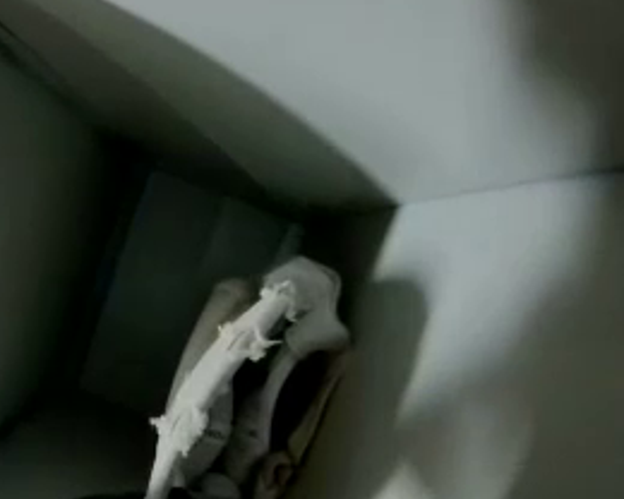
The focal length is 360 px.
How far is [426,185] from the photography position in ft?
0.623

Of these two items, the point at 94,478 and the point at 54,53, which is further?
the point at 94,478

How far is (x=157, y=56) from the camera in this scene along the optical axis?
4.94 inches

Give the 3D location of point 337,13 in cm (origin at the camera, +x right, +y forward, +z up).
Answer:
(1.0, 9.1, 5.9)

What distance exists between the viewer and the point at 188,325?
1.253 feet

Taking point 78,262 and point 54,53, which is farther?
point 78,262

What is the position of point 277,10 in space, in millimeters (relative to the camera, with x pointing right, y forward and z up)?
(-5, 94, 64)

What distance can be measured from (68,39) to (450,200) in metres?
0.182

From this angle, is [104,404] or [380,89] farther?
[104,404]

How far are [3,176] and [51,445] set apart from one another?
248 millimetres

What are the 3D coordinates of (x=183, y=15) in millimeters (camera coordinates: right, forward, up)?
(-32, 99, 72)

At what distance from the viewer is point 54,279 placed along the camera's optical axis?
252 millimetres

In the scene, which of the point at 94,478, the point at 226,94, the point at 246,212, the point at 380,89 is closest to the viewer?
the point at 380,89

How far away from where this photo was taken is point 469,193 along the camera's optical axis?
0.177 metres

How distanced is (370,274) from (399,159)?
7.7cm

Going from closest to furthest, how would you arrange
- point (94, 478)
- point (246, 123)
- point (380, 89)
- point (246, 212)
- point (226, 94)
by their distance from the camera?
1. point (380, 89)
2. point (226, 94)
3. point (246, 123)
4. point (94, 478)
5. point (246, 212)

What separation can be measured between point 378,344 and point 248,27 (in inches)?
5.75

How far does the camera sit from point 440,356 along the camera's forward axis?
0.143 m

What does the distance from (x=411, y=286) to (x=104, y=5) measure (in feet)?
0.552

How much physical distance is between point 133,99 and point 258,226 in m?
0.237

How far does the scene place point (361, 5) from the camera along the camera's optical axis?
8.7cm

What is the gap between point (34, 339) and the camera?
240 mm

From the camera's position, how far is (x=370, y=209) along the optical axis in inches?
10.47
